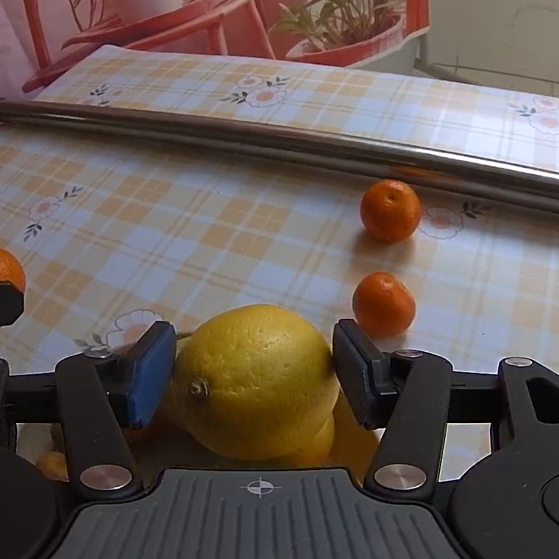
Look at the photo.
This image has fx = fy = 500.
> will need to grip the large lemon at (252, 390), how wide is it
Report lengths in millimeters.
The large lemon at (252, 390): about 44 mm.
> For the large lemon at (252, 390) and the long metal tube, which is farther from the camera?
The long metal tube is the more distant one.
